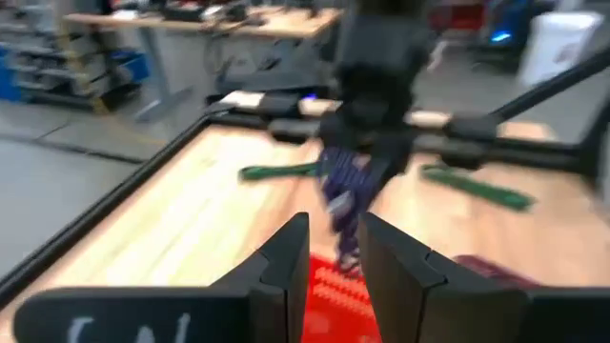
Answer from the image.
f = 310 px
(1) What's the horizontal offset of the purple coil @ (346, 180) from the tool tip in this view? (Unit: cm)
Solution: right by 1.7 centimeters
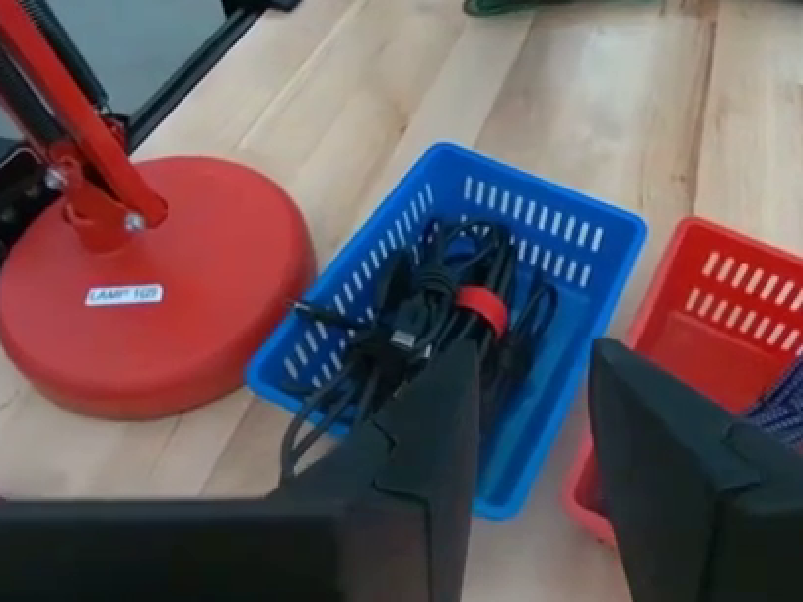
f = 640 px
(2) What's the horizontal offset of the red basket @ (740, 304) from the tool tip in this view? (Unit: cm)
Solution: right by 11.6 centimeters
